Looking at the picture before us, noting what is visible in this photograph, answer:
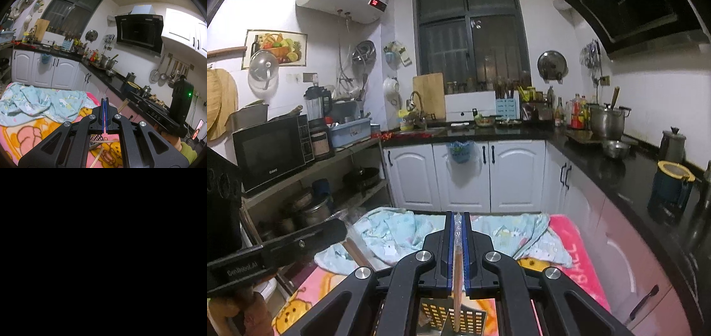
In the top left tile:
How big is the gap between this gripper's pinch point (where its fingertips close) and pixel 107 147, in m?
0.36

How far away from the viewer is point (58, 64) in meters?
1.13

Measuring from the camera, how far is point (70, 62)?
1233mm

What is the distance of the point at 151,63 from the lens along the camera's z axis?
0.97 meters

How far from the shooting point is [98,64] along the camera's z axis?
1.31 m

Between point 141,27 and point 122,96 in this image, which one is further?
point 141,27

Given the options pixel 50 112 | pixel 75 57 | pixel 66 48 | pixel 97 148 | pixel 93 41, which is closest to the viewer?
pixel 97 148

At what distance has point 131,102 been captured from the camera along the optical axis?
55.5 cm

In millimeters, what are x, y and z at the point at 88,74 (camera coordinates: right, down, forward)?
(-213, -105, 1081)

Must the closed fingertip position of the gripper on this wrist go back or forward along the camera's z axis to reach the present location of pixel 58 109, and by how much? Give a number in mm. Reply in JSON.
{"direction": "forward", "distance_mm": 251}

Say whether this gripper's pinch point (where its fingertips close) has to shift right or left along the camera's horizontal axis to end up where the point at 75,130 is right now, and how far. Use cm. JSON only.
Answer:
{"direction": "left", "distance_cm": 2.6}

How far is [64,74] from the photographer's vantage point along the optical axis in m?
1.27

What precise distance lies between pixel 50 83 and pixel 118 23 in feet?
5.39

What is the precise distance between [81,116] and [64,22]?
1.92m

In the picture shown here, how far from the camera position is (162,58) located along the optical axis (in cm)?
84.5

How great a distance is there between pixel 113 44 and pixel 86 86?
3.647 ft

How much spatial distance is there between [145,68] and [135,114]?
76.7cm

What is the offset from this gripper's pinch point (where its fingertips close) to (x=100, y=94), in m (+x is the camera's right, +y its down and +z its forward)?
(-0.030, 0.100, 0.718)

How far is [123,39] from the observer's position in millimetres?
1252

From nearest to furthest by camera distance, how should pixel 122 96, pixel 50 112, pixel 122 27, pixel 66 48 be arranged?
1. pixel 50 112
2. pixel 122 96
3. pixel 122 27
4. pixel 66 48

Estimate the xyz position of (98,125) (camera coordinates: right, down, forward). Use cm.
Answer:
(-0.5, 4.2, 7.0)

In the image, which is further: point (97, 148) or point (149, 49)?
point (149, 49)

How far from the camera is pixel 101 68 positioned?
3.535ft

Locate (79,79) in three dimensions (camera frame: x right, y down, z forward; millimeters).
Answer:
(-378, -48, 1254)

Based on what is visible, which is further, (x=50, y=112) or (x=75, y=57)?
(x=75, y=57)

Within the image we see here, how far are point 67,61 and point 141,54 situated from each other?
1.21 m

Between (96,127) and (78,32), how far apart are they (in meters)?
2.00
